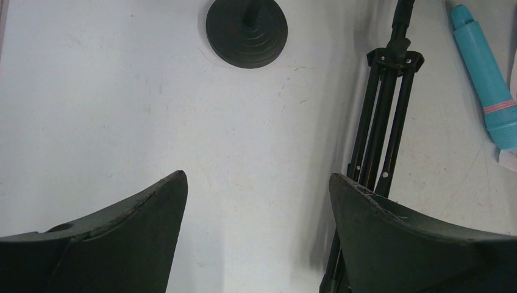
Prompt: Someone directly in front of the camera, looking back at it, wants to face the blue toy microphone. Should they turn left or right?
Response: left

Prompt: Which side edge, right or left, would the blue toy microphone leave the frame through if it took the longest horizontal path out?
Response: left

